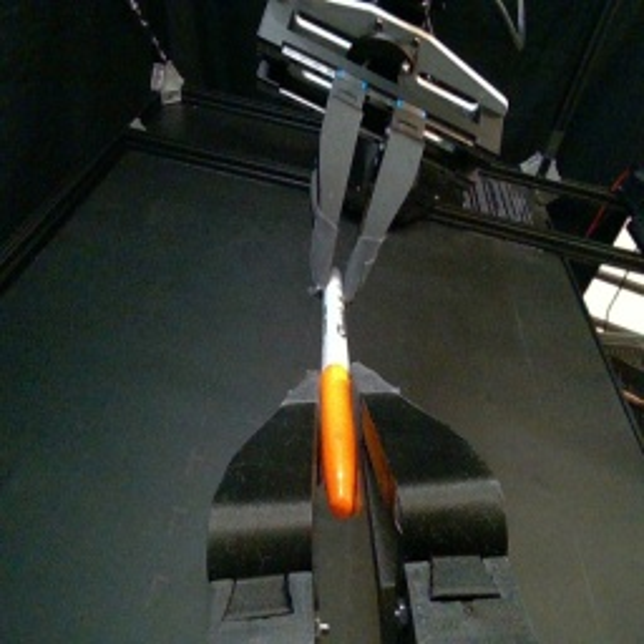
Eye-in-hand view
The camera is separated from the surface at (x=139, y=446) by 36 centimetres.
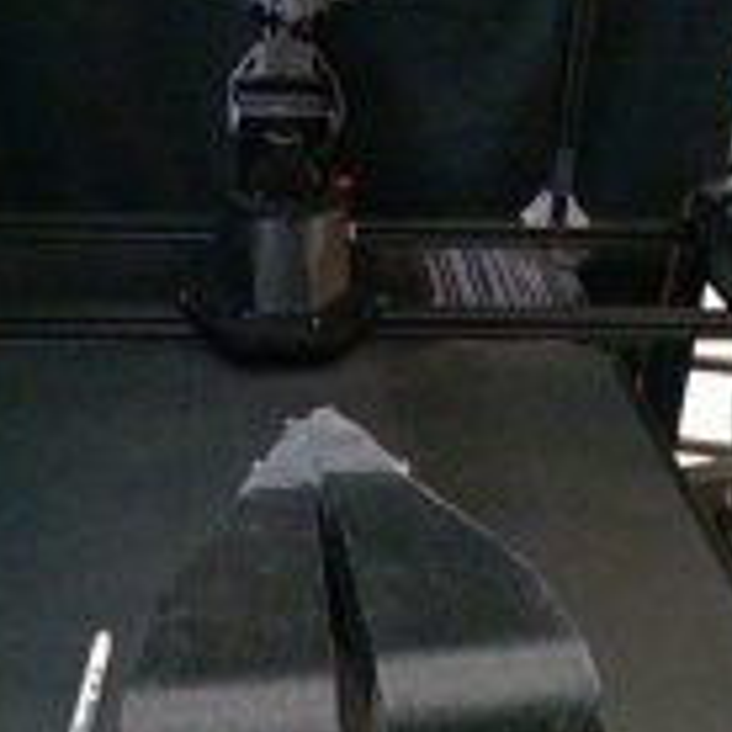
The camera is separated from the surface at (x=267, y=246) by 77 centimetres.
